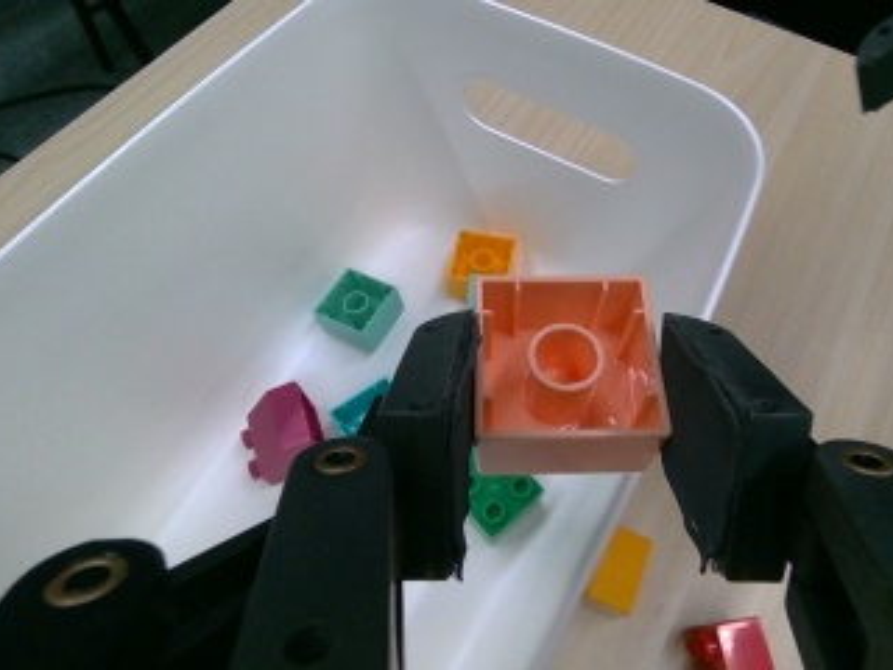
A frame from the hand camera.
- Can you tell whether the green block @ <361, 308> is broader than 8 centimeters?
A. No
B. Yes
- A. No
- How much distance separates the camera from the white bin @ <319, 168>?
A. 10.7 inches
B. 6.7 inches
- A. 10.7 inches
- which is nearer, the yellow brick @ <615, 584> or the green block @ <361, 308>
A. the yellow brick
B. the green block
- A. the yellow brick
